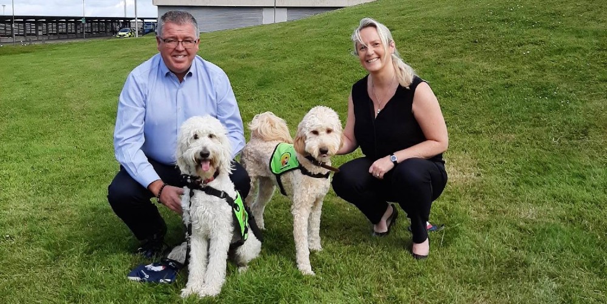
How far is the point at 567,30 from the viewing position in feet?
33.3

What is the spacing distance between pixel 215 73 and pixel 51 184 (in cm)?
317

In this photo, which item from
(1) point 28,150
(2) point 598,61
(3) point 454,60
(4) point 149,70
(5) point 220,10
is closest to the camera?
(4) point 149,70

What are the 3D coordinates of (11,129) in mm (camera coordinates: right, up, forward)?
(-5521, 430, 8227)

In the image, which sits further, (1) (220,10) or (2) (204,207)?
(1) (220,10)

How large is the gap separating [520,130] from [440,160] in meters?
3.48

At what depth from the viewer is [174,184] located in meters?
3.58

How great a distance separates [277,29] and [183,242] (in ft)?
52.1

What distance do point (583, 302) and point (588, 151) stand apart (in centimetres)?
333

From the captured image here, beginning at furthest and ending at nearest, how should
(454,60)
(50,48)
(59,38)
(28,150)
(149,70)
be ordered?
(59,38), (50,48), (454,60), (28,150), (149,70)

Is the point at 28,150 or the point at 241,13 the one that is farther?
the point at 241,13

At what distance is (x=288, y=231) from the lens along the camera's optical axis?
4.02m

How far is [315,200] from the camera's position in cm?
360

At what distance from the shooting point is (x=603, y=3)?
1175 cm

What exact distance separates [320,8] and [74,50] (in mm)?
22572

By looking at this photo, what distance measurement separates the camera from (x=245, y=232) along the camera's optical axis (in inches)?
122

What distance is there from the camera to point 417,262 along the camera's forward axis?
131 inches

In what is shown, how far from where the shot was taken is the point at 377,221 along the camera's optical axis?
387cm

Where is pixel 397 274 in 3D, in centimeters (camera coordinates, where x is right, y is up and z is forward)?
(70, -90, 321)

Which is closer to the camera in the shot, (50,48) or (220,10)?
(50,48)

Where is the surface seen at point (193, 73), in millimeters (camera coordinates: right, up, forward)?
(-874, 622, 3475)

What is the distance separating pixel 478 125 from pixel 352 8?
1484cm

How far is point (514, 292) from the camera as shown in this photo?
2957mm
